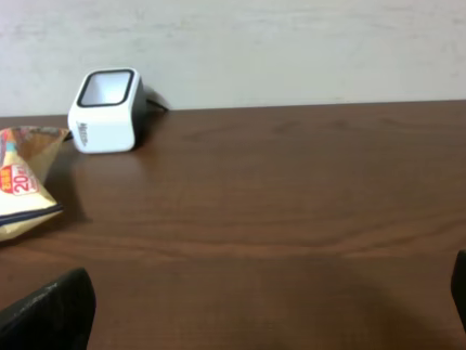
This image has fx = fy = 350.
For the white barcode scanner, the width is 10.3 centimetres.
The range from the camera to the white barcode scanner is 46.9 centimetres.
